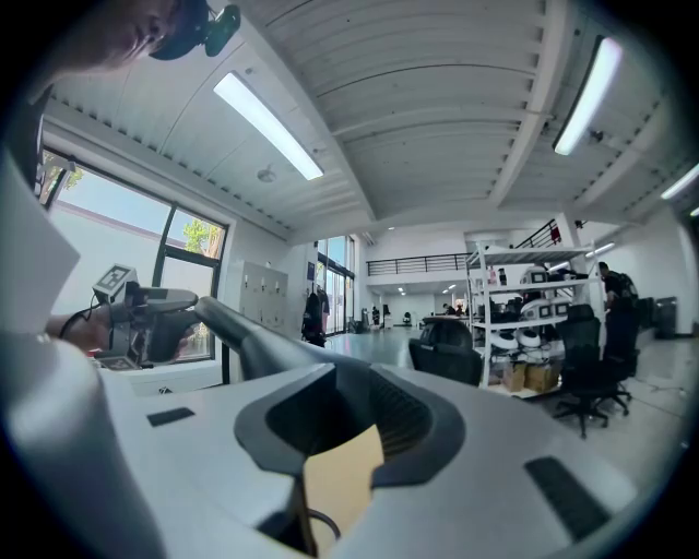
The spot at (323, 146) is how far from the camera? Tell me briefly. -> It's roughly 1.4 m from the lens.
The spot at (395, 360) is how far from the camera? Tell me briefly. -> It's roughly 3.3 m from the lens.
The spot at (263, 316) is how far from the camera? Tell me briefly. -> It's roughly 2.2 m from the lens.
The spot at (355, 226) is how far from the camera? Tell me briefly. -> It's roughly 2.6 m from the lens.
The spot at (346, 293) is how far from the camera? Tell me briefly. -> It's roughly 4.8 m from the lens.
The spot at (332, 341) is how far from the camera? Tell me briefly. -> It's roughly 4.2 m from the lens.
